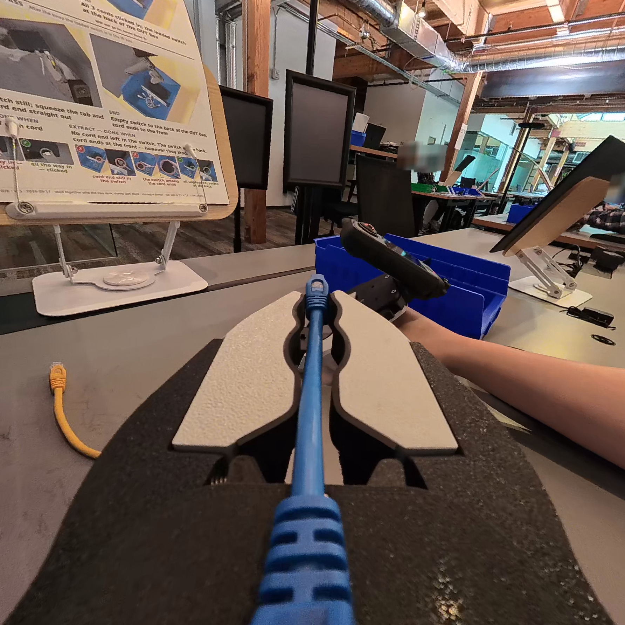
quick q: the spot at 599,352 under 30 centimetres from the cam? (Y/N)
N
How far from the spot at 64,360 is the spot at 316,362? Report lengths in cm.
34.9 centimetres
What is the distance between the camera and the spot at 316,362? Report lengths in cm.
9.0 centimetres
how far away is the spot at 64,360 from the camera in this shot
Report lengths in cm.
31.1 centimetres
